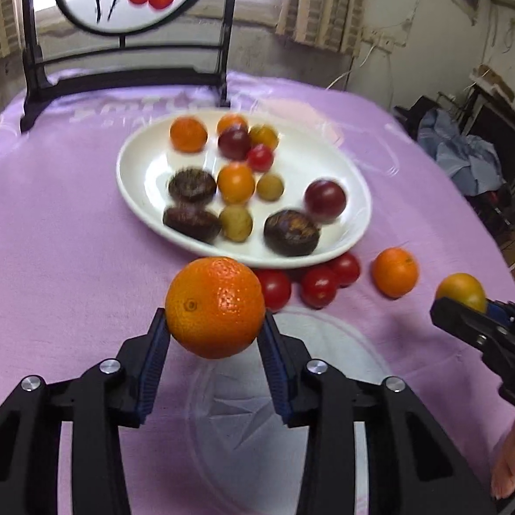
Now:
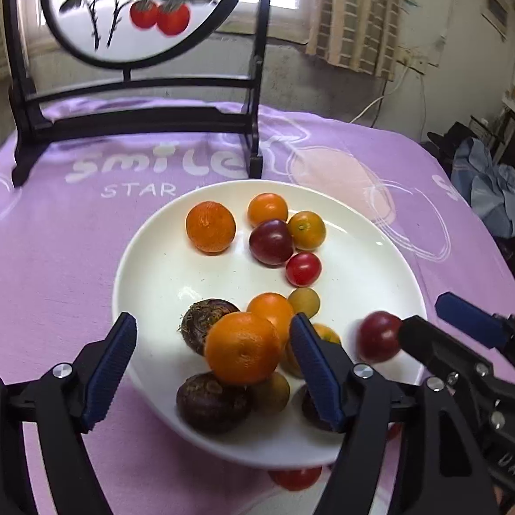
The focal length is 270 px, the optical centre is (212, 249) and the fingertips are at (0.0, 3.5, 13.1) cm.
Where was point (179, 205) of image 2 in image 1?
[164, 123]
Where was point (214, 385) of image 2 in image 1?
[191, 206]
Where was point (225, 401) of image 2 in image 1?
[199, 216]
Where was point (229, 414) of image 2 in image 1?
[203, 226]
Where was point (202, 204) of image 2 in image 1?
[182, 117]
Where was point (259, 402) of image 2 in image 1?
[227, 225]
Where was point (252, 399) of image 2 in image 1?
[221, 221]
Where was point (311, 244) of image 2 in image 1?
[266, 143]
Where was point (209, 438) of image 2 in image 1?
[189, 240]
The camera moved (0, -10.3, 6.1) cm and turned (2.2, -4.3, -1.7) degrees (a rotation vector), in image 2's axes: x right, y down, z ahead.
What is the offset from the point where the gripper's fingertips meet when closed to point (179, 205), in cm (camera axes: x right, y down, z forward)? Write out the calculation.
Same point in image 1: (164, 123)
Lens distortion: too large to triangulate
Estimated depth: about 24.4 cm
Right of the camera = (x - centre x) * depth / focal length = (179 - 212) * 24.4 / 270 = -3.0 cm
Down from the camera = (y - centre y) * depth / focal length = (205 - 249) * 24.4 / 270 = -4.0 cm
From the fingertips = (right, down, depth) - fingertips = (-3.0, -4.0, 24.4) - (0.0, 3.5, 13.1) = (-3.0, -7.5, 11.3) cm
Would closing now pinch that exact spot? no
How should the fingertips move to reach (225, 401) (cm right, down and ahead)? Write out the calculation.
Same point in image 1: (199, 216)
Lens distortion: too large to triangulate
Estimated depth: about 13.2 cm
Right of the camera: about 0.7 cm
Down from the camera: about 8.4 cm
From the fingertips = (right, down, depth) - fingertips = (0.7, 8.4, 13.2) - (0.0, 3.5, 13.1) = (0.7, 4.9, 0.1) cm
Would closing now pinch that exact spot? no
